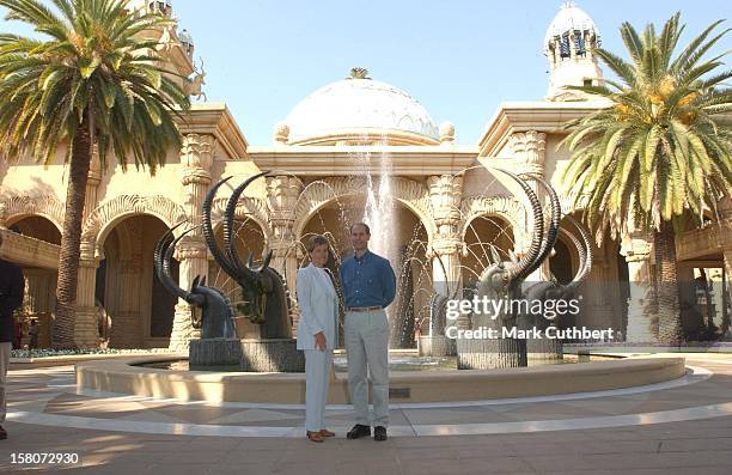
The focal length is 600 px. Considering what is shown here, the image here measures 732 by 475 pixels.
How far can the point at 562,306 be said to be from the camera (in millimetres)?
12031

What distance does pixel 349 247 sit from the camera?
86.5 ft

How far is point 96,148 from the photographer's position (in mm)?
24703

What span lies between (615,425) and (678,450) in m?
0.95

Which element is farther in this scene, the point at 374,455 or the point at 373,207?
the point at 373,207

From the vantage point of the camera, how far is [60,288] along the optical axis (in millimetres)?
17703

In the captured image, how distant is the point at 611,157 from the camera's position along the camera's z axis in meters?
18.7

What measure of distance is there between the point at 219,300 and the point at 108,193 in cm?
1590

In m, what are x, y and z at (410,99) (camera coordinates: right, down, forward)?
(2.67, -8.20, 35.66)

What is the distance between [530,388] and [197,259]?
1834 cm

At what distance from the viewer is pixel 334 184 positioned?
23.3 m

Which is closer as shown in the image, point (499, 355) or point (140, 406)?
point (140, 406)

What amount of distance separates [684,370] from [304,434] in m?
7.39

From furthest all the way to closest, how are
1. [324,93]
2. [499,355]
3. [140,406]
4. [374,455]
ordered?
[324,93], [499,355], [140,406], [374,455]

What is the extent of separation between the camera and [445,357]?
12.6m

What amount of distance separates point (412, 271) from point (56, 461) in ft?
77.3

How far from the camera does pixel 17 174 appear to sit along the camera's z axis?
79.5 feet

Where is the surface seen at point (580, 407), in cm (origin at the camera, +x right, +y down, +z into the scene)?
(210, 166, 585)

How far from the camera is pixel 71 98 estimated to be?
17.1 meters

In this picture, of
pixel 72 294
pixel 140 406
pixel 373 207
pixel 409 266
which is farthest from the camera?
pixel 409 266

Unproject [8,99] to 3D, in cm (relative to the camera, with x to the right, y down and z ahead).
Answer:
(-1050, -405, 1759)

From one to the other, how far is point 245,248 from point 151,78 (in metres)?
11.3
